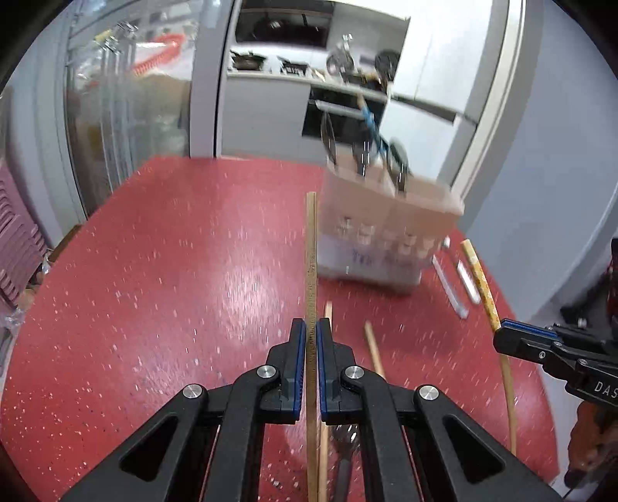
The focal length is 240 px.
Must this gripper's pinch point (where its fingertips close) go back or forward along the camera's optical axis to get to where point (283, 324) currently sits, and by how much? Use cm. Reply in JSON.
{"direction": "forward", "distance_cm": 10.6}

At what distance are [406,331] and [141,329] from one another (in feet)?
0.95

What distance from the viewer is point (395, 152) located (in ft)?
0.81

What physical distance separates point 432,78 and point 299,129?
1295mm

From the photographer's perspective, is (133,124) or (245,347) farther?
(133,124)

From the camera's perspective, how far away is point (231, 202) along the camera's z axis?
0.38 meters

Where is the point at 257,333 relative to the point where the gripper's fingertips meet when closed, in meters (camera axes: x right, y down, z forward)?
(-0.053, 0.033, 0.092)

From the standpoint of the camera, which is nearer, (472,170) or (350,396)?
(350,396)

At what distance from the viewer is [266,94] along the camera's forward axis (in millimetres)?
1498

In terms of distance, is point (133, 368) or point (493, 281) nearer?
point (133, 368)

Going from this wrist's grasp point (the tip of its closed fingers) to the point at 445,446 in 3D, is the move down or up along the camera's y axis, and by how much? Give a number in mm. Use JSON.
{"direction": "down", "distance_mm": 17}

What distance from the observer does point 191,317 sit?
0.22m

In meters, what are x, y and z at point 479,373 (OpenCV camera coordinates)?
(0.211, 0.138, 0.223)

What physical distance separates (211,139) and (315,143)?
1487 mm

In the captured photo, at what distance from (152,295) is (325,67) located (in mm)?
2369

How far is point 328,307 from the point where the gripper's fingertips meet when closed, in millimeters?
133

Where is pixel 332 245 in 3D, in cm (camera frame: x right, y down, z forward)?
(2.3, -2.1, 26.1)

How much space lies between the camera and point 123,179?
549 mm

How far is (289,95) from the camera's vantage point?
150.3cm

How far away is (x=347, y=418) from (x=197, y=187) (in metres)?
0.45

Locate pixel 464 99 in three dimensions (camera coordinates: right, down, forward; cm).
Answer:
(41.6, -45.2, 43.3)

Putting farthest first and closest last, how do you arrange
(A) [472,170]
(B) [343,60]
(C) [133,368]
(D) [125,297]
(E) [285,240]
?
(B) [343,60] → (A) [472,170] → (E) [285,240] → (D) [125,297] → (C) [133,368]

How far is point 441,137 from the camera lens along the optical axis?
57.0 centimetres

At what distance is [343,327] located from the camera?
24.7cm

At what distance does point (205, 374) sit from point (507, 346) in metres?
0.24

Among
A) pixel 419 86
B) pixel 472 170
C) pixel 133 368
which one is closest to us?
pixel 133 368

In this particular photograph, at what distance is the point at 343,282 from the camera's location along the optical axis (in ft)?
0.96
